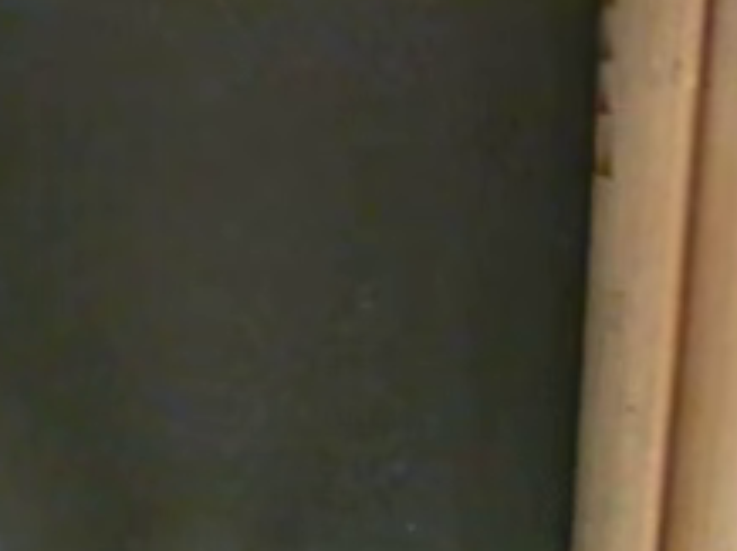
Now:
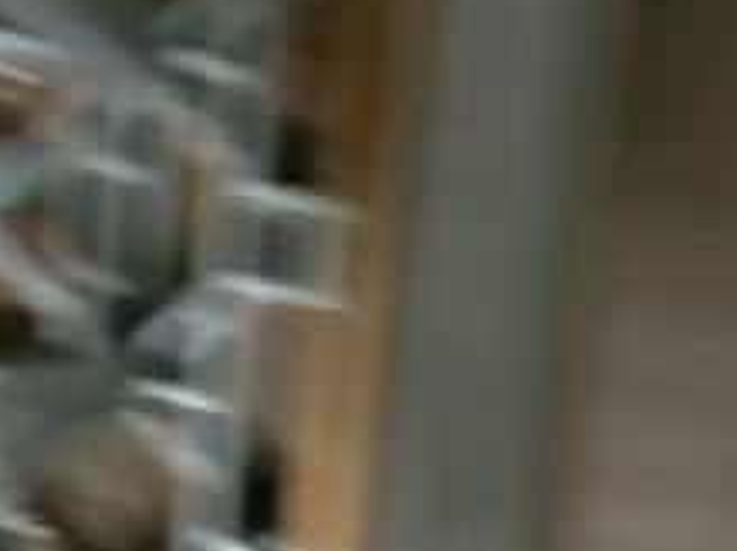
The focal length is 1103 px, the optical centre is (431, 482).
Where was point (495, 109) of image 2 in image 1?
out of view
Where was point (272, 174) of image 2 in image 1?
out of view
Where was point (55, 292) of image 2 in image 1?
out of view
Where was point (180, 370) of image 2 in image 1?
out of view
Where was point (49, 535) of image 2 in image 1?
out of view
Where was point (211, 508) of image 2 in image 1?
out of view
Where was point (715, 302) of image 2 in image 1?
out of view
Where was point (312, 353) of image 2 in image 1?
out of view
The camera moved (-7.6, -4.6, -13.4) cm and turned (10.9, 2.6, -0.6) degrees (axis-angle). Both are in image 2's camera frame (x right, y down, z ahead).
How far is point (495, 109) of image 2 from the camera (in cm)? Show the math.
In image 1: out of view, so can't triangulate
Depth by eye ≈ 19.3 cm
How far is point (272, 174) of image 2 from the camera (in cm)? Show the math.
In image 1: out of view, so can't triangulate
Depth by eye ≈ 18.9 cm
